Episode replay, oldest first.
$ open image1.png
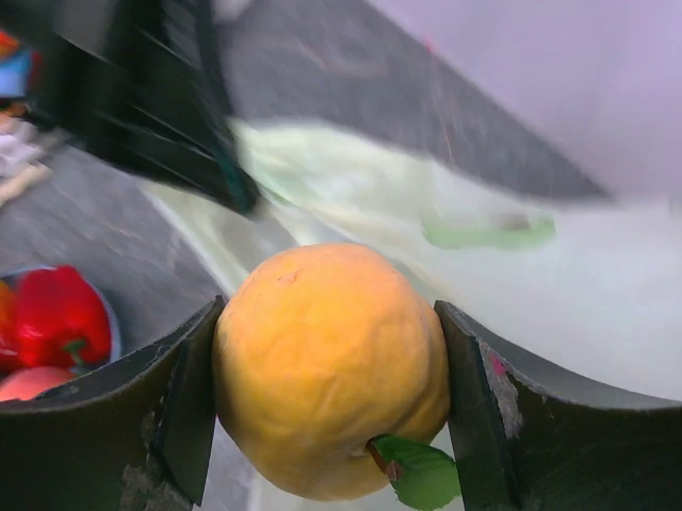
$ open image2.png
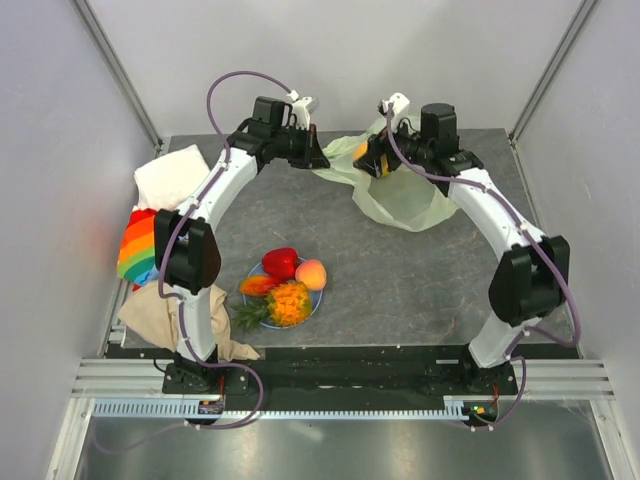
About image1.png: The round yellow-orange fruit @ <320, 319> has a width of 0.07 meters.
